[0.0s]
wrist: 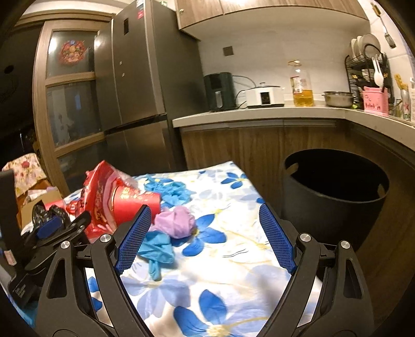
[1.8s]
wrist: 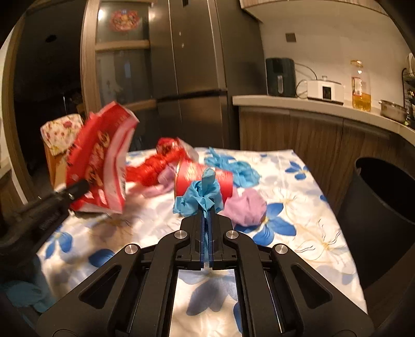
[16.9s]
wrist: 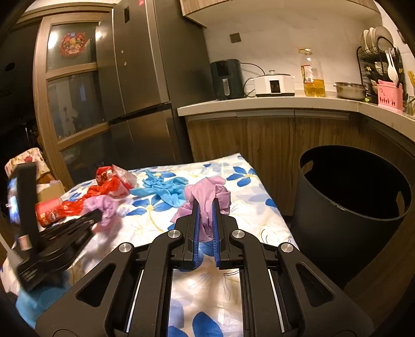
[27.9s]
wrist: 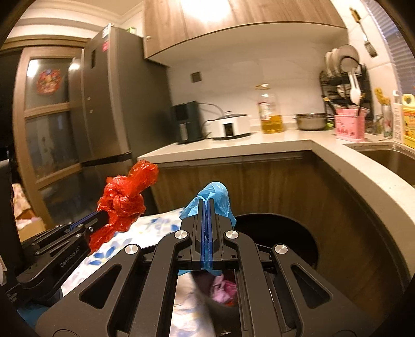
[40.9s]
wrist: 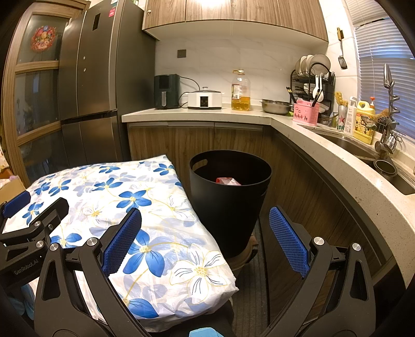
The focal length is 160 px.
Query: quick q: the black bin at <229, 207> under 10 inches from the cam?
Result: Nope.
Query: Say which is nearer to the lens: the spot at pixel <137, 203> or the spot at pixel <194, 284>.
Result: spot at pixel <194, 284>
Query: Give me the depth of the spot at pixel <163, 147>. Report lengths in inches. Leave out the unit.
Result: 40.1
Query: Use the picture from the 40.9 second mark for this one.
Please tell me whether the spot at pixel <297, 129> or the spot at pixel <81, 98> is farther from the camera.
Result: spot at pixel <81, 98>
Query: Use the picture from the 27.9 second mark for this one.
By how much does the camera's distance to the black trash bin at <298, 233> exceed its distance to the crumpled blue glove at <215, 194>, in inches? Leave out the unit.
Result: 4.5
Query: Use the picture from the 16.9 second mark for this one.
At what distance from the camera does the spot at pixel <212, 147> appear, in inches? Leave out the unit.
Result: 35.6
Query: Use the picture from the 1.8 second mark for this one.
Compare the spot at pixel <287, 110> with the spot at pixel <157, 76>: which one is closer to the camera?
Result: spot at pixel <287, 110>
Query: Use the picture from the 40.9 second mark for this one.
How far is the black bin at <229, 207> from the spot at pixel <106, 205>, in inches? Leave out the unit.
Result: 12.0
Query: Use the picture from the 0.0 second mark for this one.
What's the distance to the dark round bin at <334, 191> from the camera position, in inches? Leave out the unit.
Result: 11.3
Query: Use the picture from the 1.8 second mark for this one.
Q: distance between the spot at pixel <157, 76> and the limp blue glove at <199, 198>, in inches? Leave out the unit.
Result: 51.4
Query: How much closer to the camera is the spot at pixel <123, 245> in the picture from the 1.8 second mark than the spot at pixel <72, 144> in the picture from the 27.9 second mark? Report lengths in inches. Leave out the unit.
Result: 35.7
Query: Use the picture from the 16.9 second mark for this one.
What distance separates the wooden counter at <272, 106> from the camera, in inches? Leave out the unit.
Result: 25.2
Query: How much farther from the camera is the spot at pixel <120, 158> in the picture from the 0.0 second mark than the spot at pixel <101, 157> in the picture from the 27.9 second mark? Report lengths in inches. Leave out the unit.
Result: 9.3
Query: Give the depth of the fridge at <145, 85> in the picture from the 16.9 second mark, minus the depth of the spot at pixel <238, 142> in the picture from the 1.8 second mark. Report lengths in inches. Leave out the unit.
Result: -9.0
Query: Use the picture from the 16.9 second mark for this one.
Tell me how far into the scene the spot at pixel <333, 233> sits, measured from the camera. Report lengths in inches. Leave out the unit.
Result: 4.8
